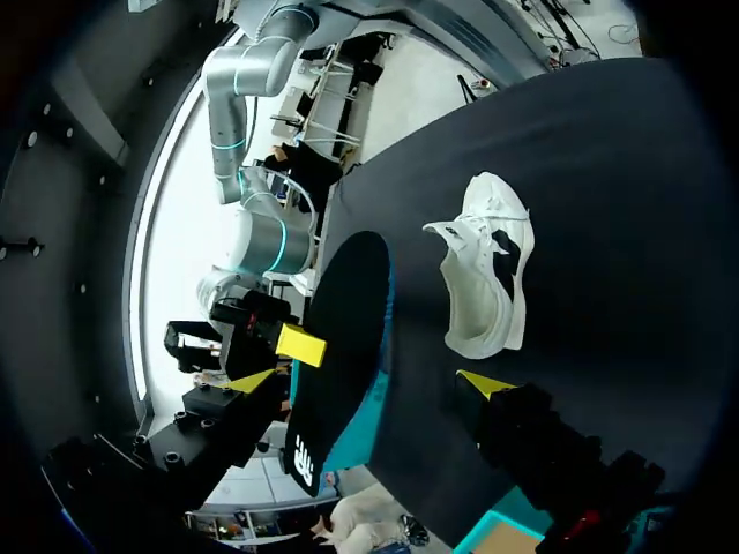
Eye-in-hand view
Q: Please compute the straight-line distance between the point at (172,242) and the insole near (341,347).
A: 341.2 cm
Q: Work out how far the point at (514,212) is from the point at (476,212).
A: 6.0 cm
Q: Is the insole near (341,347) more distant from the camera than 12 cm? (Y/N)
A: Y
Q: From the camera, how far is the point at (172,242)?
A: 239.7 cm
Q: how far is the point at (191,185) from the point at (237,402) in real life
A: 355.9 cm
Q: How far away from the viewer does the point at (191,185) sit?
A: 242.5 cm
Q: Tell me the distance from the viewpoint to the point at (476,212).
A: 31.3 cm
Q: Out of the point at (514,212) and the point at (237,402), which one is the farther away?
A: the point at (514,212)
